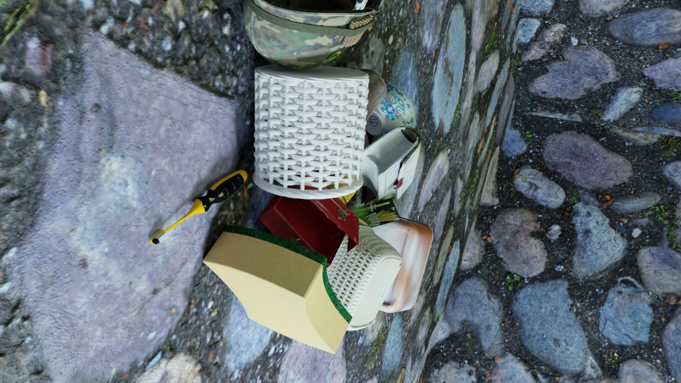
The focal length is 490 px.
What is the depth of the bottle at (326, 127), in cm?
100.6
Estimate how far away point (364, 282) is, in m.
1.07
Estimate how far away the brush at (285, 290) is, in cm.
84.7
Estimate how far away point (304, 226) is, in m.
0.85
